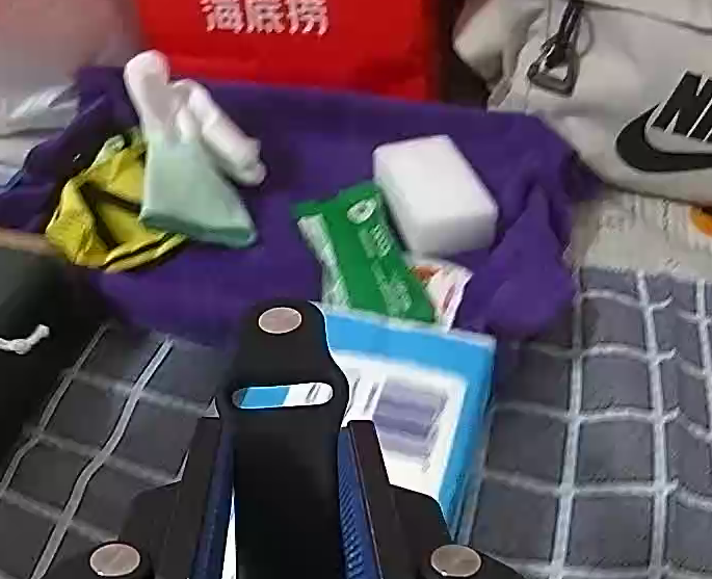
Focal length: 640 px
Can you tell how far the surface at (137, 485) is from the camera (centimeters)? 27.1cm.
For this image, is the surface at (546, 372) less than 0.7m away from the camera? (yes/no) Yes.
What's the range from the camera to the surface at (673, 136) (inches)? 14.2in.
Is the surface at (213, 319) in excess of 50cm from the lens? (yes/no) No.
